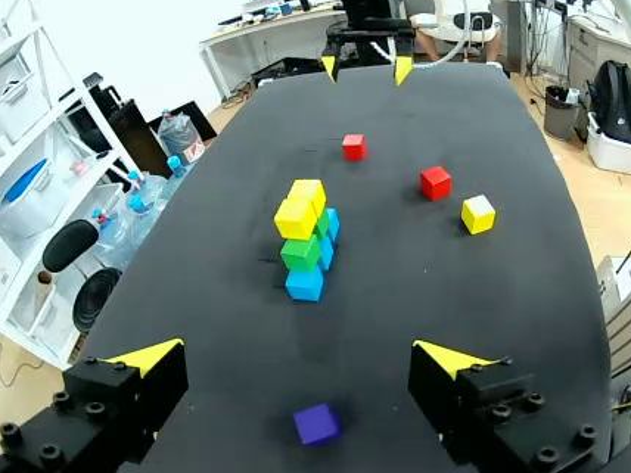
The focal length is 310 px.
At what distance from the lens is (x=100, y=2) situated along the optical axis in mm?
1403

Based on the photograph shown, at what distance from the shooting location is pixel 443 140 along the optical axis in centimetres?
46.9

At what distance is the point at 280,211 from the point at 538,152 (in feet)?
1.40

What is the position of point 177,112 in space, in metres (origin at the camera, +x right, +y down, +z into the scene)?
(-1.004, -0.914, 1.993)

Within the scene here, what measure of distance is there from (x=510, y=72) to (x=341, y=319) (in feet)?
9.73

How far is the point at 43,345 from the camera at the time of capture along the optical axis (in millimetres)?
992

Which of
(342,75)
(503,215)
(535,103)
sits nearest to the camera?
(503,215)

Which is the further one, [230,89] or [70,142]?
[230,89]

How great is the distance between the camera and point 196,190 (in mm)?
547

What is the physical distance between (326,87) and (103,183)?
178.3 centimetres

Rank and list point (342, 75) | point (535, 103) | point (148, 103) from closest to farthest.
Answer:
point (342, 75) → point (535, 103) → point (148, 103)

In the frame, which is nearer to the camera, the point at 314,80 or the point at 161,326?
the point at 161,326

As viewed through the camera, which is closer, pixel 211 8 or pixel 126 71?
pixel 126 71

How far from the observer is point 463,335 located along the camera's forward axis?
271 mm

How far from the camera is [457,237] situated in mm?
346

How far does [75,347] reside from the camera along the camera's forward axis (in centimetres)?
124.3

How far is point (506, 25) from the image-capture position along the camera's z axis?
1897 mm

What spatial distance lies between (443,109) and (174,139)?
6.288 ft

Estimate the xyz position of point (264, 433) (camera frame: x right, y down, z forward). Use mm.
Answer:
(-46, 191, 253)

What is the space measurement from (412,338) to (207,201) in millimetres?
402

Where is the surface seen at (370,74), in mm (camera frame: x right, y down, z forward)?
(147, -413, 710)

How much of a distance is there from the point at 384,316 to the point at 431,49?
250.9cm

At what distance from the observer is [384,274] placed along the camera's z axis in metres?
0.34
